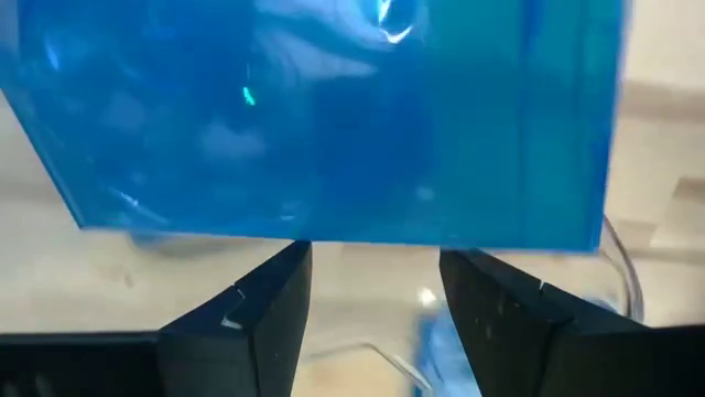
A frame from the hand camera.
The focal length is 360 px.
<question>please estimate depth for the spot at (45, 113)</question>
<answer>13.7 cm or so.</answer>
<question>please estimate depth for the spot at (267, 381)</question>
<answer>About 6.5 cm from the camera.</answer>
<question>What's the spatial distance between the spot at (45, 113) and the spot at (188, 270)?</question>
<answer>8.7 cm or so.</answer>
<question>How far from the camera would you say the spot at (342, 300) is?</question>
<answer>19.0 cm from the camera.</answer>
